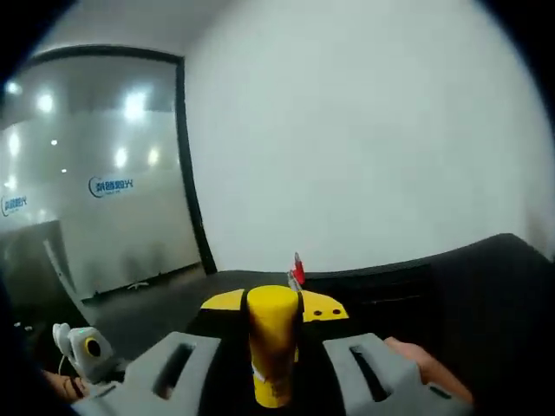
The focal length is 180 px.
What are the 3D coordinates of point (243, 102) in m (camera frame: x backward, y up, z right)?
(-0.654, 0.425, -0.129)

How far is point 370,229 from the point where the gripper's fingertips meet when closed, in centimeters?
41.0

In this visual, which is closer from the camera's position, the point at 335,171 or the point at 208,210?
the point at 335,171

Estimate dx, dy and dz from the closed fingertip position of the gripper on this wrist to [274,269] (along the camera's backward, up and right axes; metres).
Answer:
(-0.544, -0.181, -0.014)

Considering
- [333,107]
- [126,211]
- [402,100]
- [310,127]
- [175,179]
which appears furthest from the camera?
[175,179]

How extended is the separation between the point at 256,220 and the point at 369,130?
498 mm

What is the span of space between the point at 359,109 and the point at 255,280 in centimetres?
65.2

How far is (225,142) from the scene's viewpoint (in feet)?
2.42

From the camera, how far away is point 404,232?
396mm

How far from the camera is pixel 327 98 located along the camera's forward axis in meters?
0.47

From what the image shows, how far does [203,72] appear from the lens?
80.5cm

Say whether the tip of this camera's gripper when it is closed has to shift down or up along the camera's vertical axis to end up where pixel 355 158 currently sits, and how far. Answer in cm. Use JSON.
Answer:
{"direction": "up", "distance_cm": 18.8}

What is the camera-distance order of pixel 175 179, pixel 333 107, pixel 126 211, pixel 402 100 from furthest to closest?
pixel 175 179, pixel 126 211, pixel 333 107, pixel 402 100

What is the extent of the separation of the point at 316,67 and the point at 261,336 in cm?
66.4

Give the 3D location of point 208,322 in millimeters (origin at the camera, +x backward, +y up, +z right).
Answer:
(-66, -52, -30)

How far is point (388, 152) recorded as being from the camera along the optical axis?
39.7 cm

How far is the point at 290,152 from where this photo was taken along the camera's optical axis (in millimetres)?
567

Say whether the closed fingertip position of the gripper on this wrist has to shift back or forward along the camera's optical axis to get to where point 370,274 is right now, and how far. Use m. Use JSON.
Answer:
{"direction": "forward", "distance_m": 0.101}

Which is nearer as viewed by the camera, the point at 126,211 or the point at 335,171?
the point at 335,171

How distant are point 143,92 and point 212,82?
0.48 metres

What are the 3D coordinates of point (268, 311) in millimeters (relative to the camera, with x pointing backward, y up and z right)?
(-86, -55, -4)

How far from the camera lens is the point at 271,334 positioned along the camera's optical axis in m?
0.09

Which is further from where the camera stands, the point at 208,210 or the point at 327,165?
the point at 208,210

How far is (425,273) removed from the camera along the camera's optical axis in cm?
16.1

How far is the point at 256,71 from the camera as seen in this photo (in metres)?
0.59

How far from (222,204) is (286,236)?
0.35 m

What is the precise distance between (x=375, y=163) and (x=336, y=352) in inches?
18.76
